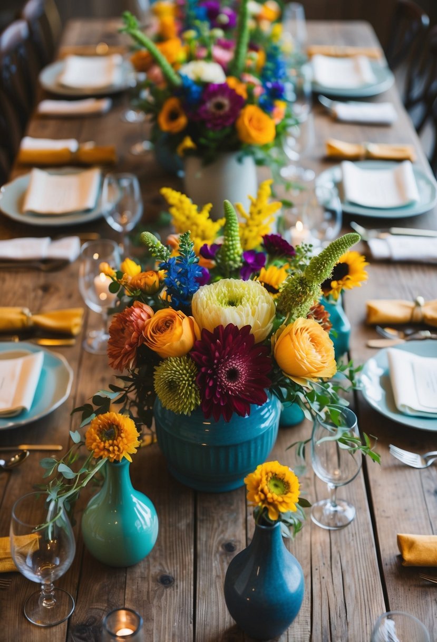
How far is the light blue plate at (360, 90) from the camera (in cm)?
250.0
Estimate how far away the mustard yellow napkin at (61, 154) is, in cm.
210.7
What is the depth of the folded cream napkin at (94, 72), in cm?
262.5
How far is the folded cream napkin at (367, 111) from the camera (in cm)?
236.5
